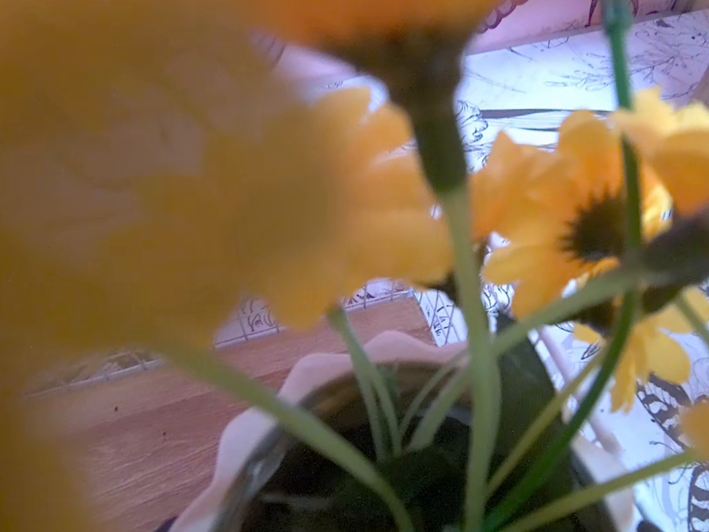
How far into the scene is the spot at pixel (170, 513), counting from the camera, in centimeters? 14.9 cm
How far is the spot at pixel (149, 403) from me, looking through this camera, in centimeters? 17.2 cm
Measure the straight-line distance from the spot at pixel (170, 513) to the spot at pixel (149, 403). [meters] 0.039 m
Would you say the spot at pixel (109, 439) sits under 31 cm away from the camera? yes
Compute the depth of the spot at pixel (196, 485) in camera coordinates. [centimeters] 15.4 cm
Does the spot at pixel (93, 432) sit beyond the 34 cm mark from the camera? no
